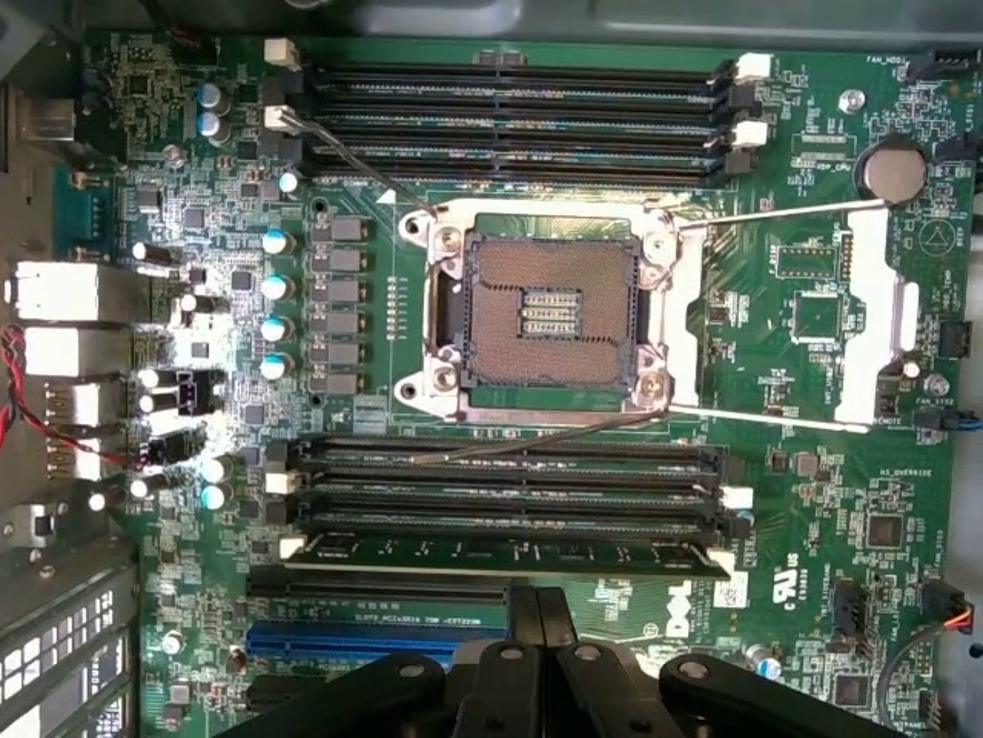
1. Could a parallel gripper set to 0.03 meters close around the square processor socket located at (550, 306)? Answer in JSON.
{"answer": false}
2. What is the depth value of the square processor socket located at (550, 306), in meters? Answer in JSON.
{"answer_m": 0.207}
